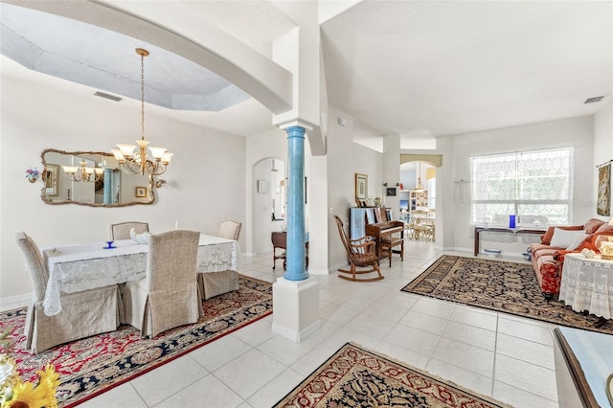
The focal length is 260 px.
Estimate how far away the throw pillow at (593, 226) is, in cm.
413.3
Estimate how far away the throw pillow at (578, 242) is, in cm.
391.0
